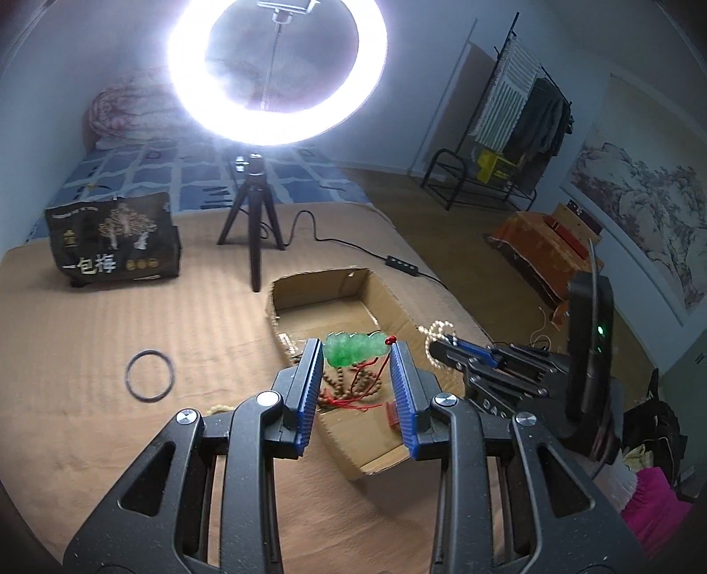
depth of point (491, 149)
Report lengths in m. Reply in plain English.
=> 1.80 m.
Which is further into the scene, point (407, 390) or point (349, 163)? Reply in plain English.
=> It's point (349, 163).
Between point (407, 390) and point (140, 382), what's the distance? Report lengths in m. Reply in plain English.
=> ~0.33 m
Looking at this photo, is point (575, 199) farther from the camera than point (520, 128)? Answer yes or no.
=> yes
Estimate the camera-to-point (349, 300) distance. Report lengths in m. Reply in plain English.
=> Approximately 0.44 m.
